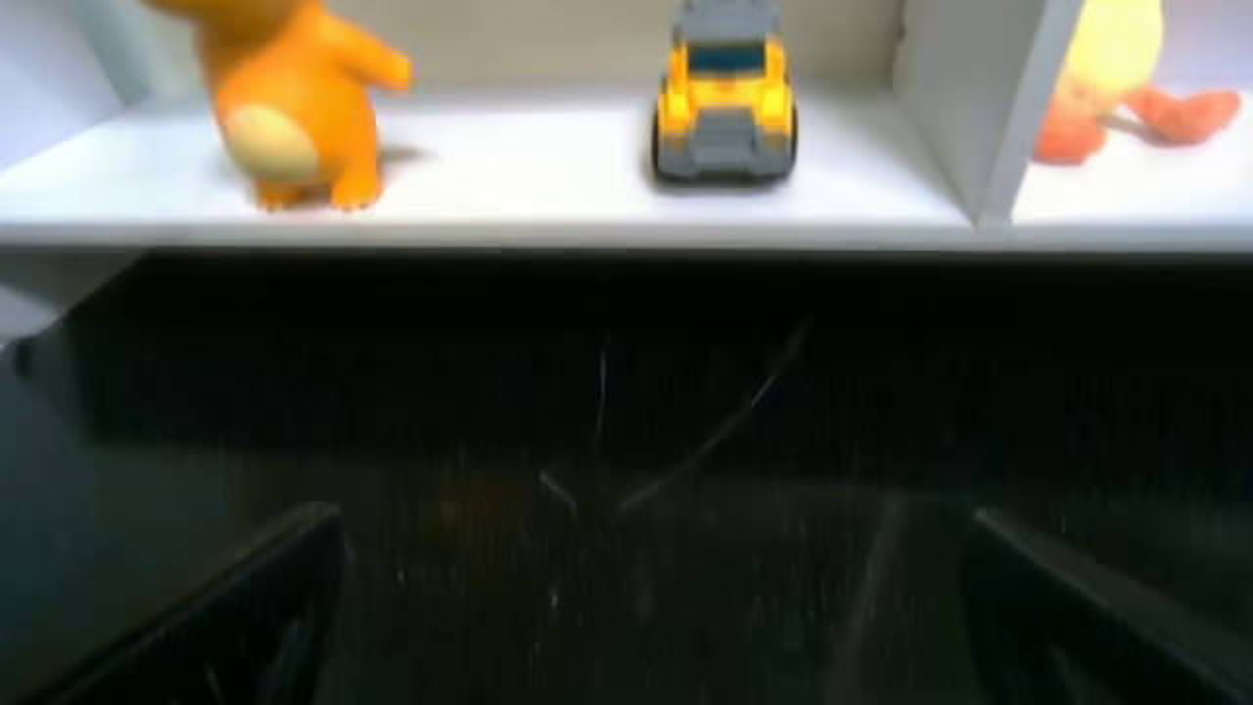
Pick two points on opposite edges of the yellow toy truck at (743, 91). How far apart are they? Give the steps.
True size ≈ 5.7 cm
Endpoints: (660, 91), (791, 91)
Size in pixels = 791 - 660 = 131 px
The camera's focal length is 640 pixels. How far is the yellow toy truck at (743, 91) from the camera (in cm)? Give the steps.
Depth = focal length × true size / size in pixels = 640 × 5.7 / 131 = 27.8 cm
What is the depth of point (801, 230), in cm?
27.4
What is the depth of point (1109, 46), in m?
0.295
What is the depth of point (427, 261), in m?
0.447
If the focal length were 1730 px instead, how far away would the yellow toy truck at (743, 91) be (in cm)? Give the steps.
Depth = focal length × true size / size in pixels = 1730 × 5.7 / 131 = 75.3 cm
